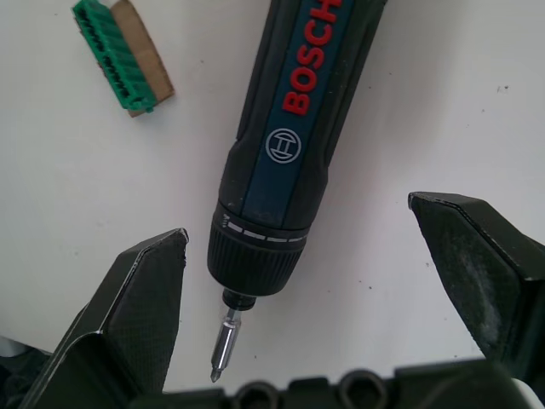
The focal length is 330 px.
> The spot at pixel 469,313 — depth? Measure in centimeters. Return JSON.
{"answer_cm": 7.7}
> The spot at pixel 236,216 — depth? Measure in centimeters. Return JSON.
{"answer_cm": 12.5}
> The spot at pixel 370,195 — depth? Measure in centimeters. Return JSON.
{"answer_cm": 14.7}
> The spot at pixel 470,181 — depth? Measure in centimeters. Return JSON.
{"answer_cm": 13.6}
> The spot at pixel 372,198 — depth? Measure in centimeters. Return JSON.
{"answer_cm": 14.7}
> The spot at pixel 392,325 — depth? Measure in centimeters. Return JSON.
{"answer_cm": 16.3}
